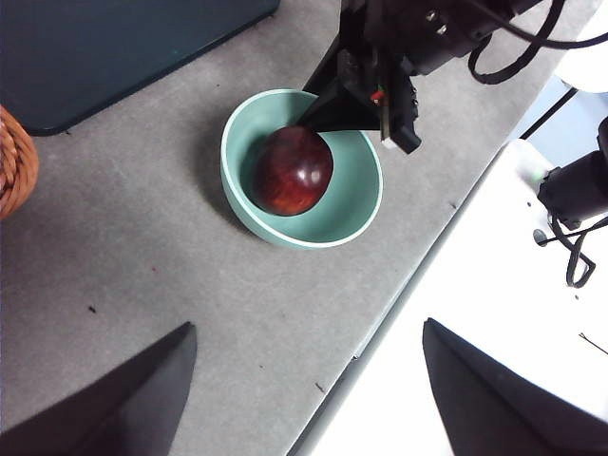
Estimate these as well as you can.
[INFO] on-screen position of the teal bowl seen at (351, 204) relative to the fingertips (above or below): above
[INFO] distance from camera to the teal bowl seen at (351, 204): 32.6 cm
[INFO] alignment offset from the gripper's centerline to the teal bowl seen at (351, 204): right: 2.9 cm, then down: 2.6 cm
